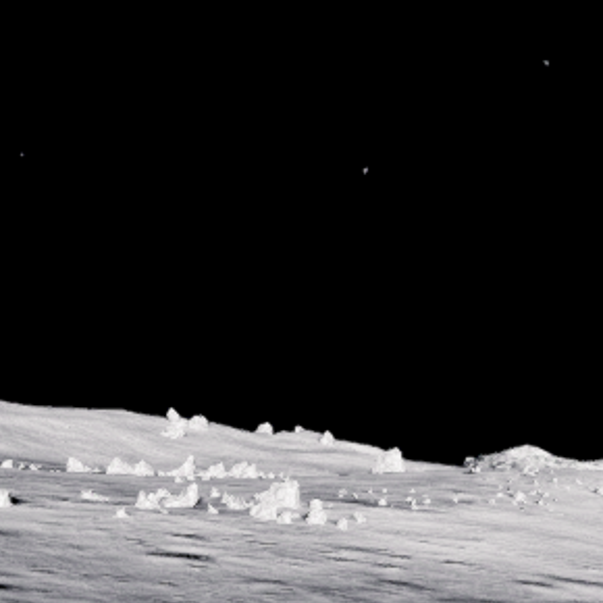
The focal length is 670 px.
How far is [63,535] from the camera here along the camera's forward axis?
56.6 feet

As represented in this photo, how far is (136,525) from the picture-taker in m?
20.2

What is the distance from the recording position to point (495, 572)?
18137 millimetres

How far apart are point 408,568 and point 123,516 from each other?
9.44 m

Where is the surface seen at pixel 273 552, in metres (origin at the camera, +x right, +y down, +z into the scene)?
(-0.78, 7.11, 17.85)

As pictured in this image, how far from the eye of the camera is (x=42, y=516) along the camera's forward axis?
20141mm

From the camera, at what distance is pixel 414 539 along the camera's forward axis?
73.9 ft

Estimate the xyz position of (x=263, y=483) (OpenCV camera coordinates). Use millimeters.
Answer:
(-2108, 10596, 36966)

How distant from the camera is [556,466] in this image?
182 ft

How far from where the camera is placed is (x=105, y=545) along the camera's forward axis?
1640 cm

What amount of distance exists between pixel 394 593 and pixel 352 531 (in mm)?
8933

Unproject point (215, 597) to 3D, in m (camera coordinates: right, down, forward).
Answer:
(-1.64, 5.70, 12.10)

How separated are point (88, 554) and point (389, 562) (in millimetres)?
8108

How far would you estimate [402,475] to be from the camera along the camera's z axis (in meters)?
46.7

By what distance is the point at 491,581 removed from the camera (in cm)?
1682
